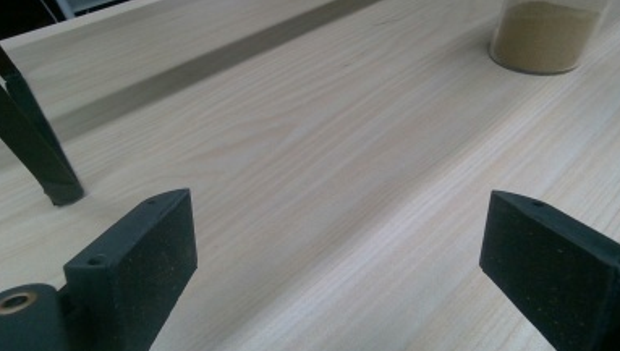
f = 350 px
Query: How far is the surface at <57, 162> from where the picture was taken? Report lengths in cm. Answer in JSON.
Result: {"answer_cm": 14.7}
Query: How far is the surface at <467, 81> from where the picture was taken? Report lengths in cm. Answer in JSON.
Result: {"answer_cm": 21.6}
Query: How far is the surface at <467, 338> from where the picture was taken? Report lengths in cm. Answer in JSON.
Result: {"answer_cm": 10.6}
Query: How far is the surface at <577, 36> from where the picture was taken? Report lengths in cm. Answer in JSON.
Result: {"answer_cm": 20.0}
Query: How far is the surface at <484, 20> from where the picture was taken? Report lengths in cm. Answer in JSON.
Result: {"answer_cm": 28.1}
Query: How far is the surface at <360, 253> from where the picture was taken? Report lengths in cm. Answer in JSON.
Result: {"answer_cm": 13.1}
